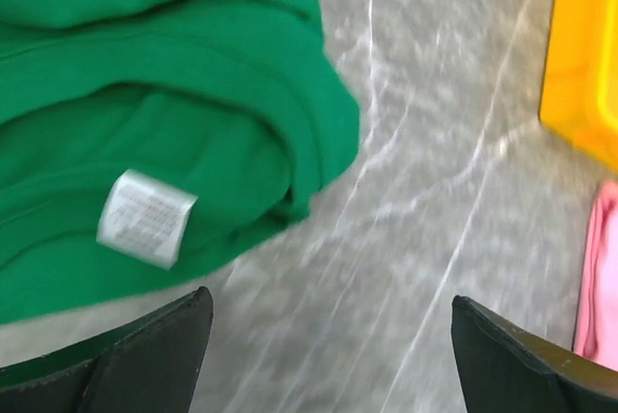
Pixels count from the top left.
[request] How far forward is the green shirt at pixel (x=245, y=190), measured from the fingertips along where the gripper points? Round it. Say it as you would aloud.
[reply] five centimetres
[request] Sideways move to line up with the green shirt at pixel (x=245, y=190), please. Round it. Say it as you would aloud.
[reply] left four centimetres
